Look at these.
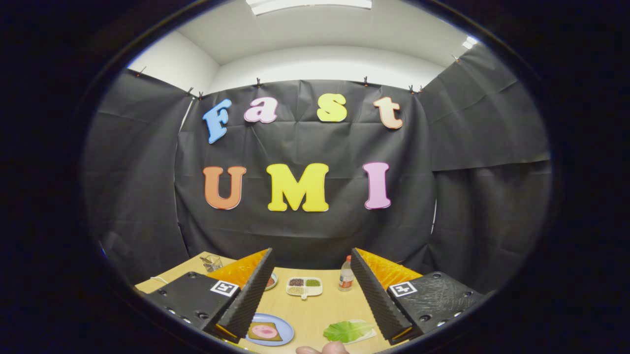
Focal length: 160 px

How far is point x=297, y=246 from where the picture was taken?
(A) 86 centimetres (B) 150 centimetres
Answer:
A
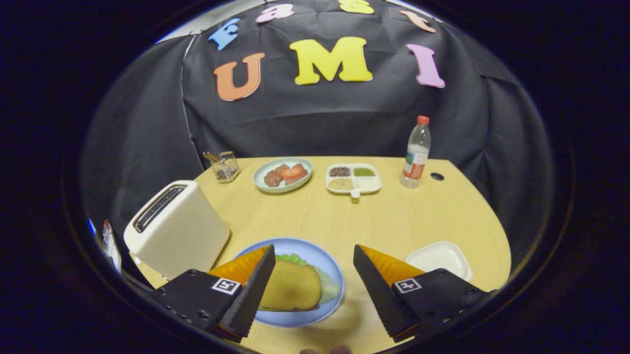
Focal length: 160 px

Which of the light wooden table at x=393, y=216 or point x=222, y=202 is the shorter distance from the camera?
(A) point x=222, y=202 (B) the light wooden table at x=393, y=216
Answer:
B
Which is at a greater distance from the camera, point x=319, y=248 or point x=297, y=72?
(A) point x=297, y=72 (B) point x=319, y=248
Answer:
A
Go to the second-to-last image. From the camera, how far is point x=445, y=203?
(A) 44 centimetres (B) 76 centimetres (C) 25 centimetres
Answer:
B
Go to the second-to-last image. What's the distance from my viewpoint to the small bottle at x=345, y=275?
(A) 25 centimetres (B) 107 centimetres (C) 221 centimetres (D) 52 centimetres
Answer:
D
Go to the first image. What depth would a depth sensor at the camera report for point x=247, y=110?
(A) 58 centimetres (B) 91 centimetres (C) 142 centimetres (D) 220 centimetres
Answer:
B
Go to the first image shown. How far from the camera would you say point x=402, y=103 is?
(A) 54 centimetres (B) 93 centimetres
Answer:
B
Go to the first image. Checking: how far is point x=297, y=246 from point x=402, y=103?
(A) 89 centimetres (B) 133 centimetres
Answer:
B
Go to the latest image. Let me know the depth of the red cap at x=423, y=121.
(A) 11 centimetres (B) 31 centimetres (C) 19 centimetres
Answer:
B
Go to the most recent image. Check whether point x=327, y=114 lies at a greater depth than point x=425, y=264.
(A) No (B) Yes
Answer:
B
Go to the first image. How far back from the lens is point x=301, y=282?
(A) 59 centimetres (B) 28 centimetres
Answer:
A
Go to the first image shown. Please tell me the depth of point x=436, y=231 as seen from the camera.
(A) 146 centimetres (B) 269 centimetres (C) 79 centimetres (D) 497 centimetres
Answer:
C
